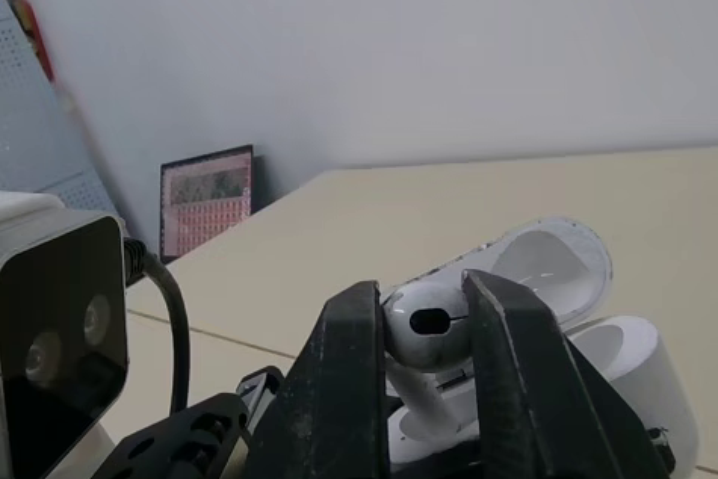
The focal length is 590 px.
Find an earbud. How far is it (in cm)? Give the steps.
Location: (427, 330)
Endpoints: (424, 282), (428, 371)
Size in pixels = √((428 - 424)² + (371 - 282)²) = 89 px
Physical size ≈ 1.4 cm
Distance from the camera = focal length × physical size / size in pixels = 590 × 1.4 / 89 = 9.3 cm
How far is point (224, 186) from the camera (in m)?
1.07
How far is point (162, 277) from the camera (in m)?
0.18
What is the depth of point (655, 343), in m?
0.10
